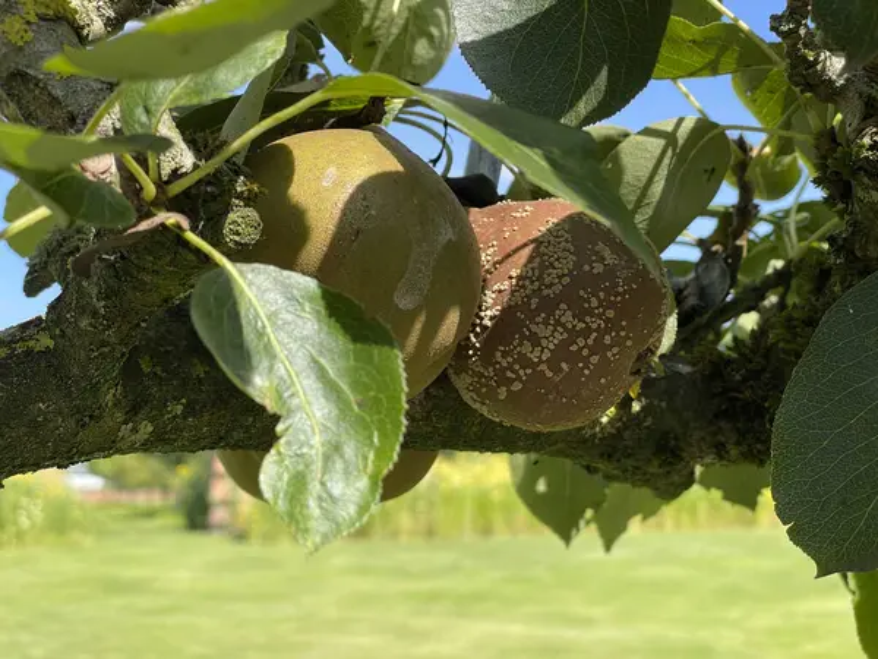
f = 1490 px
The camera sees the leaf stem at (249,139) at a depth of 31.9cm.
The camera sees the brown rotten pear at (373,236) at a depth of 35.5cm.
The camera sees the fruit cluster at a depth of 37.4cm.
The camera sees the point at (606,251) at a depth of 41.3cm.
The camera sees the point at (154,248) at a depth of 32.4cm.
